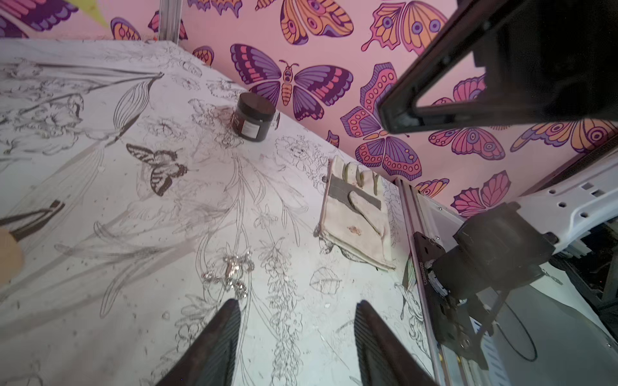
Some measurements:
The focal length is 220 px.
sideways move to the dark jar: 8.3 centimeters left
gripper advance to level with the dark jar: 33.7 centimeters
